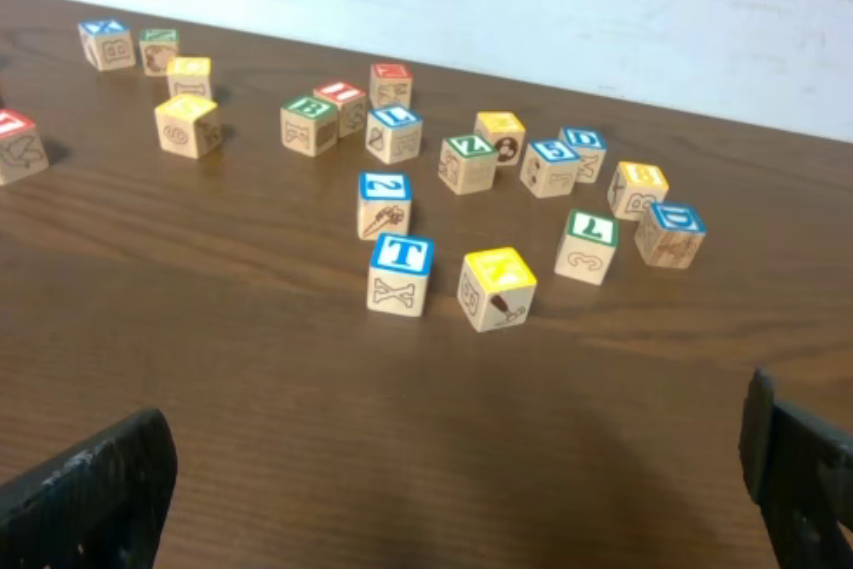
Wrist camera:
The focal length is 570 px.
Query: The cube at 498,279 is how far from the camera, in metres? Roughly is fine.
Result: About 0.28 m.
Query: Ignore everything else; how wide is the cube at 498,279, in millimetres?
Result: My estimate is 43 mm.
